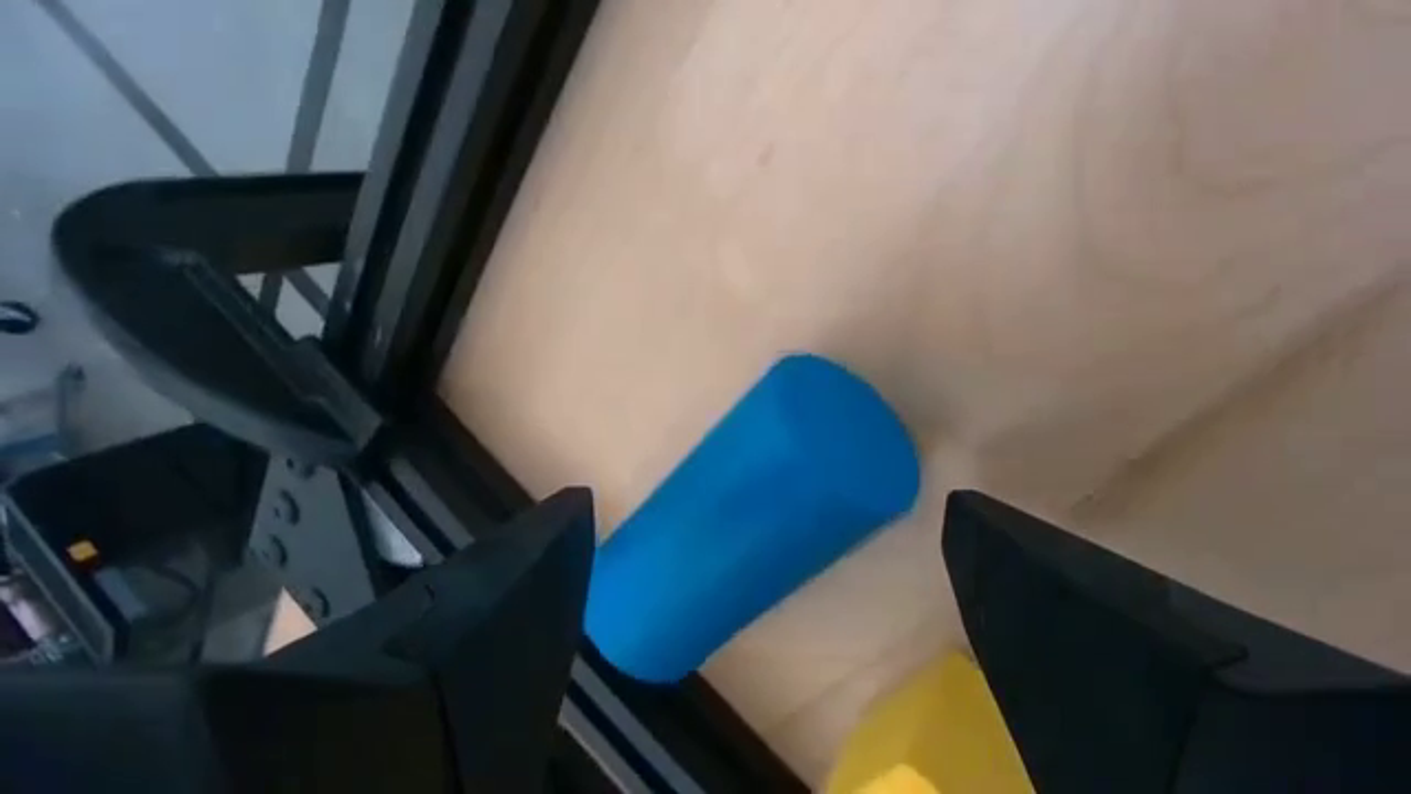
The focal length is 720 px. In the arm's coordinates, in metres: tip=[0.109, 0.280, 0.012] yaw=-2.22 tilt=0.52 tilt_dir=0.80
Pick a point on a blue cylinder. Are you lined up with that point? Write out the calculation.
Blue cylinder: at (796, 477)
Going straight down, the gripper lands at: (777, 529)
Error right in the image: about 0.006 m
Error up in the image: about 0.012 m
Image right, in the arm's axes = (cos(yaw), sin(yaw)) = (cos(-2.22), sin(-2.22)) = (-0.605, -0.797)
Image up, in the arm's axes = (-sin(yaw), cos(yaw)) = (0.797, -0.605)
Move = error right * image right + error up * image up = 0.006 * (-0.605, -0.797) + 0.012 * (0.797, -0.605) = (0.006, -0.012) m
Goal = tip + move = (0.109, 0.280) + (0.006, -0.012) = (0.115, 0.268) m
Distance to move = sqrt(0.006^2 + (-0.012)^2) = 0.013 m
Lined up (within 0.02 m)? 0.013 < 0.02, so yes
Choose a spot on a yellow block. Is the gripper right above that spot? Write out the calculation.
Yellow block: at (929, 746)
Going straight down, the gripper lands at: (777, 529)
Error right in the image: about 0.026 m
Error up in the image: about -0.029 m
Image right, in the arm's axes = (cos(yaw), sin(yaw)) = (cos(-2.22), sin(-2.22)) = (-0.605, -0.797)
Image up, in the arm's axes = (-sin(yaw), cos(yaw)) = (0.797, -0.605)
Move = error right * image right + error up * image up = 0.026 * (-0.605, -0.797) + (-0.029) * (0.797, -0.605) = (-0.039, -0.003) m
Goal = tip + move = (0.109, 0.280) + (-0.039, -0.003) = (0.070, 0.277) m
Distance to move = sqrt((-0.039)^2 + (-0.003)^2) = 0.039 m
Lined up (within 0.02 m)? 0.039 >= 0.02, so no
